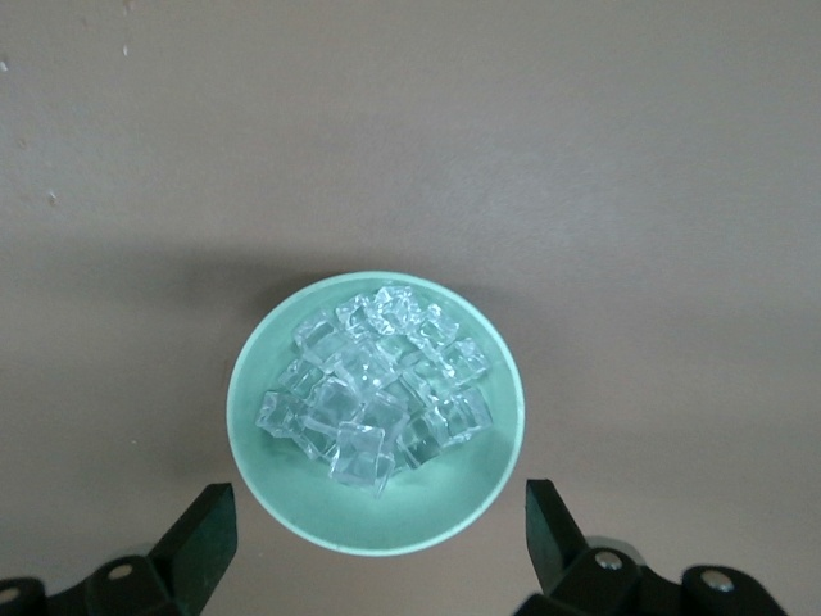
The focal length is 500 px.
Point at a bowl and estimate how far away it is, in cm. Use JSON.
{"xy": [429, 503], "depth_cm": 24.7}
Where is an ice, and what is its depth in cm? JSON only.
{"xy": [300, 375], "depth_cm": 24.6}
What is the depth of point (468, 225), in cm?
26.3
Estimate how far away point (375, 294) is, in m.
0.237
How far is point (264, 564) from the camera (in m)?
0.286
